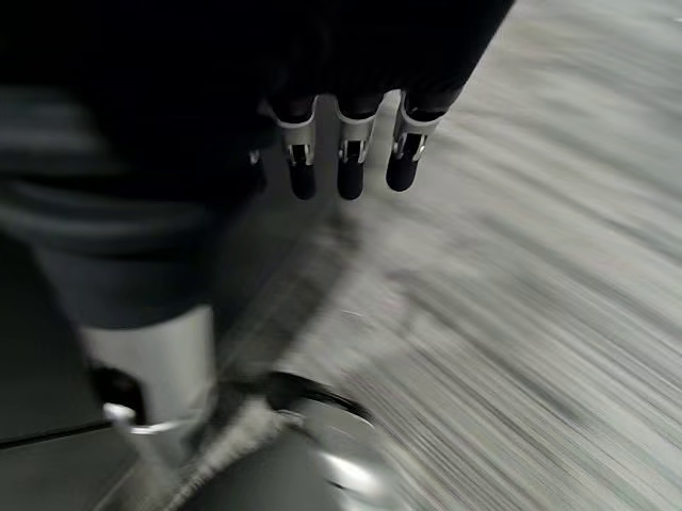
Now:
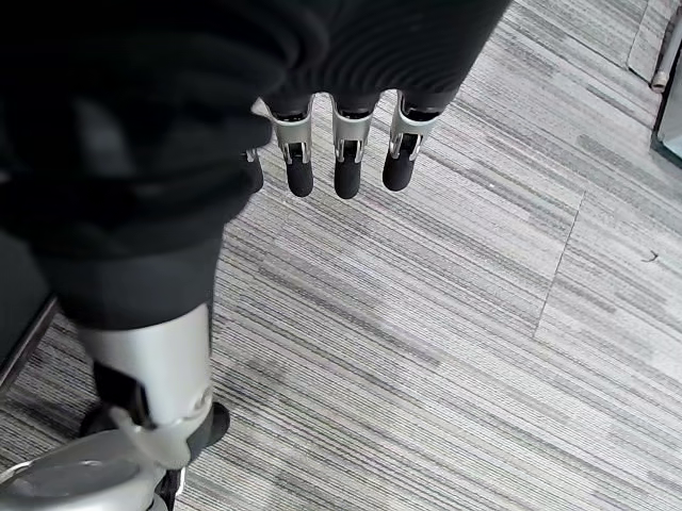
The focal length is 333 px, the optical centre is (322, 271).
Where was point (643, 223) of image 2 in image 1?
out of view
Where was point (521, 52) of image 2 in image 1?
out of view
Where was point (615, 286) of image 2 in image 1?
out of view
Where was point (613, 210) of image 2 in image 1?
out of view
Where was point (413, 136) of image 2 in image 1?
on the gripper
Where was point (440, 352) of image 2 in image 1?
[576, 407]
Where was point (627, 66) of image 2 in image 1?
out of view
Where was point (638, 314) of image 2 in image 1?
out of view
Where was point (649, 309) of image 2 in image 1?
out of view
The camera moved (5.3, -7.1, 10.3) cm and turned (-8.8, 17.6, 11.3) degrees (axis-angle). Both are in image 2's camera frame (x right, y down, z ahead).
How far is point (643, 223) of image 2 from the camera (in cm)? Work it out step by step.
Same point in image 1: out of view, so can't triangulate
Estimated depth ≈ 60.5 cm
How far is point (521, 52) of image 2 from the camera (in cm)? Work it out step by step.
Same point in image 1: out of view, so can't triangulate
Estimated depth ≈ 63.2 cm
